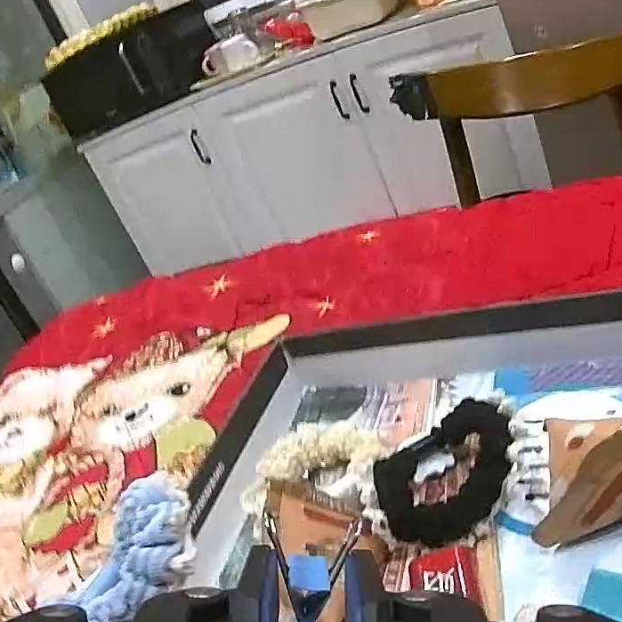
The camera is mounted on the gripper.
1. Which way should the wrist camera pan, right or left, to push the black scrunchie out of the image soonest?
left
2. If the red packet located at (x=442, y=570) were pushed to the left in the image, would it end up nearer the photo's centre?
yes
